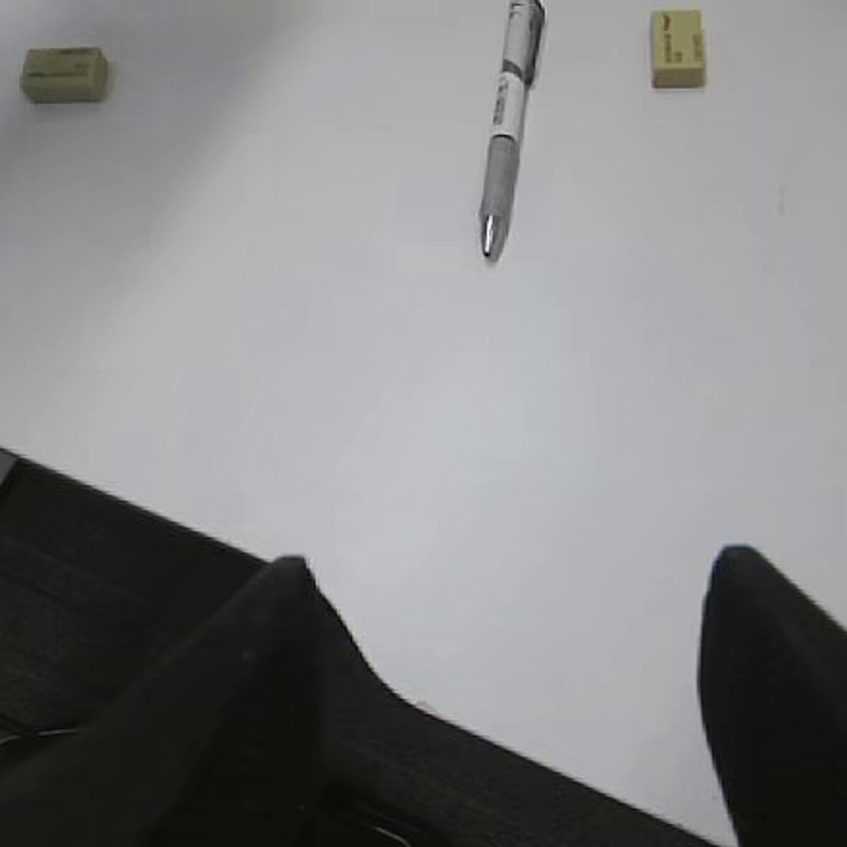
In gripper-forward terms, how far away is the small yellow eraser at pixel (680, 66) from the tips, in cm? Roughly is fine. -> That'd be 32 centimetres.
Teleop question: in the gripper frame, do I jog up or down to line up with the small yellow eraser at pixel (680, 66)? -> It's up in the gripper's frame.
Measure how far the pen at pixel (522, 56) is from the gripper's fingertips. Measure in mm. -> My estimate: 343 millimetres.
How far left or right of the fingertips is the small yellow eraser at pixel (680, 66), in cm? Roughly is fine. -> Just about 8 centimetres right.
